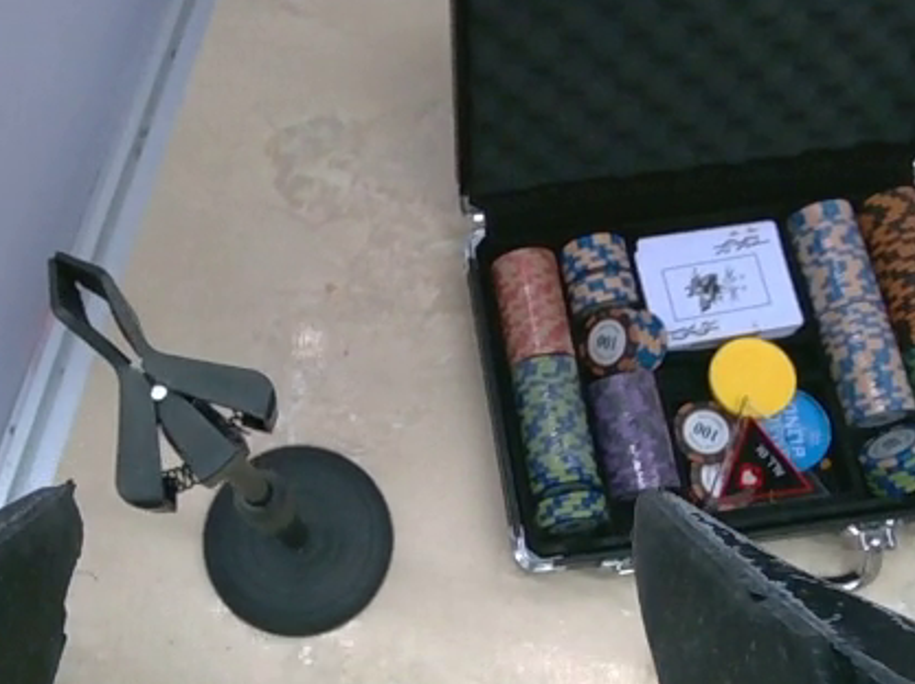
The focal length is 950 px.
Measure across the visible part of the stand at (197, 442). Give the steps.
Physical size ~ 4.8 cm
Opposite edges: (135, 505), (262, 378)
Apparent size = sqrt((262 - 135)**2 + (505 - 378)**2) = 180 px
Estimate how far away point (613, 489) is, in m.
0.525
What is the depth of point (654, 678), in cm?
52.4
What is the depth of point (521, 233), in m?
0.581
